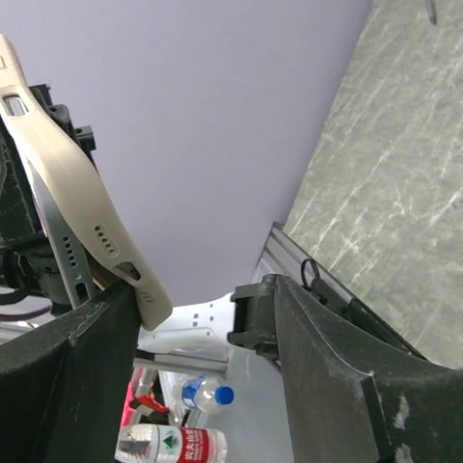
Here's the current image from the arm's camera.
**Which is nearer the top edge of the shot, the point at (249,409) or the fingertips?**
the fingertips

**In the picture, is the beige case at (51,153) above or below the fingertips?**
above

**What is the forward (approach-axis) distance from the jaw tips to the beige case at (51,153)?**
0.7 cm

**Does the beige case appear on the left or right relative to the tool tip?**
left

